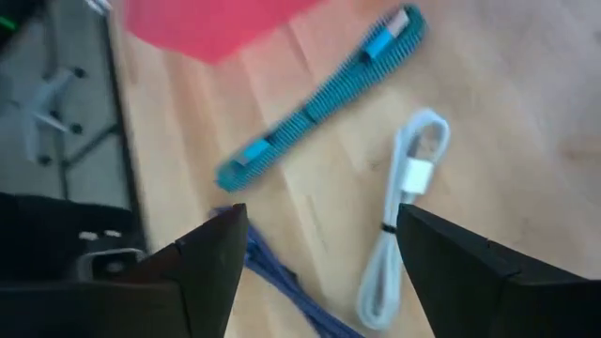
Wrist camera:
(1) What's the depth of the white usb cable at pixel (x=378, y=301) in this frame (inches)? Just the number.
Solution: 6.4
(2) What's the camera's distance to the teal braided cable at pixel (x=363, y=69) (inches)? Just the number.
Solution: 7.1
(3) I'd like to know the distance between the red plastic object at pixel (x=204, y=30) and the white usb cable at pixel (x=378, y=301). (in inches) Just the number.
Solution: 8.2
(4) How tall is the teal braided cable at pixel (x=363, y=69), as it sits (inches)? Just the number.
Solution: 0.6
